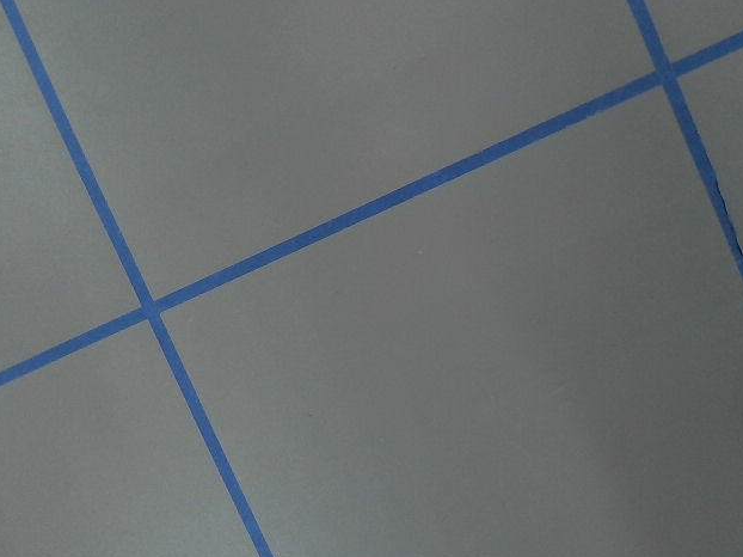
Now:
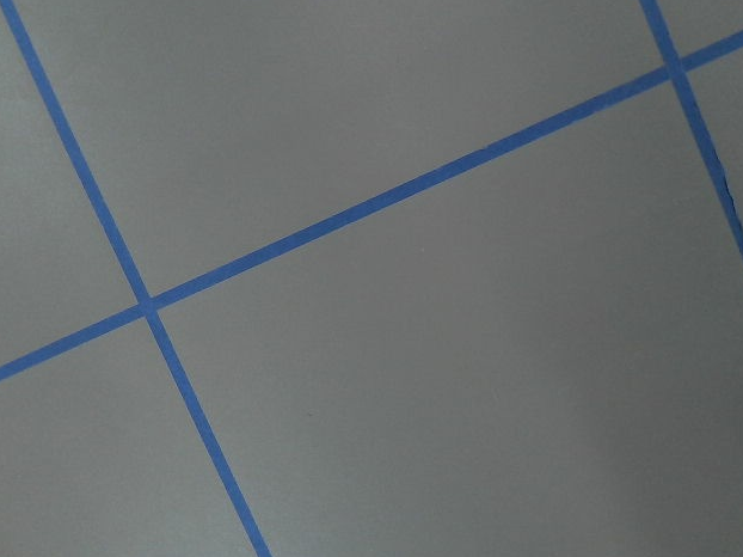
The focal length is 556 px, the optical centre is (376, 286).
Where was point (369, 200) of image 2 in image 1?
[367, 204]
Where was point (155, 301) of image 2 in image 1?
[158, 304]
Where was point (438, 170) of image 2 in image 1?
[435, 174]
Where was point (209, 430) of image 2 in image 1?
[211, 431]
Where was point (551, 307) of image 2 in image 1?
[546, 308]
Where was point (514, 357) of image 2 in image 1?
[510, 358]
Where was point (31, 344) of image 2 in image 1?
[37, 347]
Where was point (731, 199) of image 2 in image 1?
[723, 201]
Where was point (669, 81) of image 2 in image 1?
[660, 86]
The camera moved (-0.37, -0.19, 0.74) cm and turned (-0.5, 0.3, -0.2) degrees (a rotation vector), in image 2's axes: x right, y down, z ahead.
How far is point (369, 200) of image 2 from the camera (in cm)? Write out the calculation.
In image 1: (367, 204)
Lens distortion: small
Without the rotation = (367, 204) rotated by (0.5, -0.3, 0.2) degrees = (364, 199)
Shift in x = 364 − 369 = -5 px, too small to triangulate
Depth ≈ 39.1 cm
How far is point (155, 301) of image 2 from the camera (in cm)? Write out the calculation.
In image 1: (158, 304)
Lens distortion: small
Without the rotation = (158, 304) rotated by (0.5, -0.3, 0.2) degrees = (155, 298)
Shift in y = 298 − 301 = -3 px, too small to triangulate
Depth ≈ 41.2 cm
